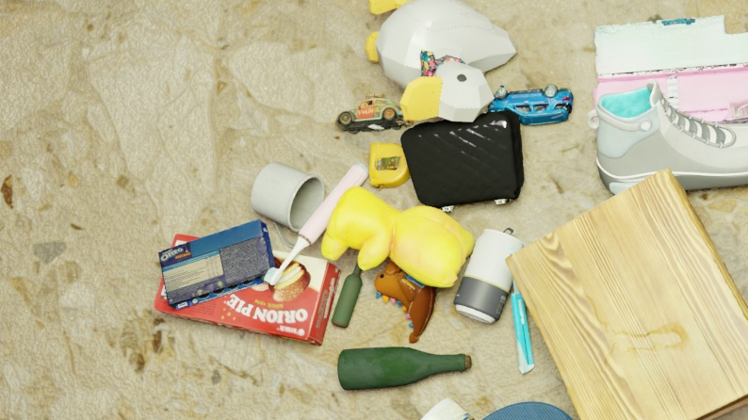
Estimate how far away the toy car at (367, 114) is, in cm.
123.4
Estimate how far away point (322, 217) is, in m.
1.164
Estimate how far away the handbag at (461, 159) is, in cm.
117.7
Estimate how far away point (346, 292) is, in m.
1.179
